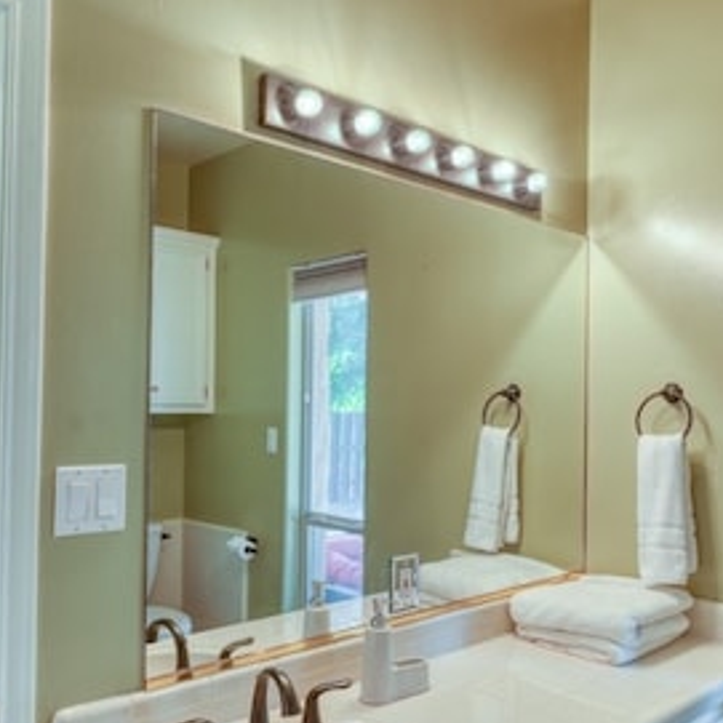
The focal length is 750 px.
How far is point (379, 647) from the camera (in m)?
1.554
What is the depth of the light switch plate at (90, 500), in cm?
128.6
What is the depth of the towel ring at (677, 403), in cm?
210.5
